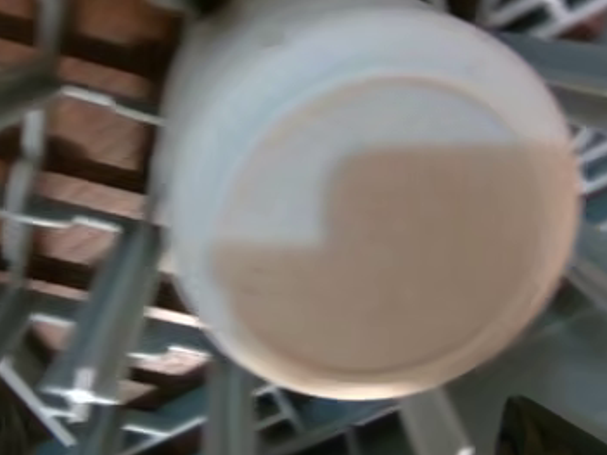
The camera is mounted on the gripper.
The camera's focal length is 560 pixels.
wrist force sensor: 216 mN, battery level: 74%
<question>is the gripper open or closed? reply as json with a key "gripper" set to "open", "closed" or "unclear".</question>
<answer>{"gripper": "unclear"}</answer>
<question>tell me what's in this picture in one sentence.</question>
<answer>a blurry close-up of a pale, round-bottomed cup sitting upside down on a grey wire or plastic rack, with part of it in shadow.</answer>
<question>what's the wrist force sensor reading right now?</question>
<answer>216 mN</answer>
<question>Between the spot at pixel <163, 288> and the spot at pixel <396, 135>, which is nearer the lens? Use a full sentence.</question>
<answer>Weighing the spot at pixel <396, 135> against the spot at pixel <163, 288> for camera distance, the nearer is the spot at pixel <396, 135>.</answer>
<question>Using depth, how far is the pale cup at pixel <367, 177> from the spot at pixel <396, 135>? Use a full sentence.</question>
<answer>The estimated distance from the spot at pixel <396, 135> to the pale cup at pixel <367, 177> is 0.7 centimeters.</answer>
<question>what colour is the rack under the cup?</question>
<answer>the rack looks grey.</answer>
<question>At what distance from the camera does the pale cup at pixel <367, 177> appear? Use a full sentence.</question>
<answer>Along the camera's viewing axis, the pale cup at pixel <367, 177> is 8.4 centimeters out.</answer>
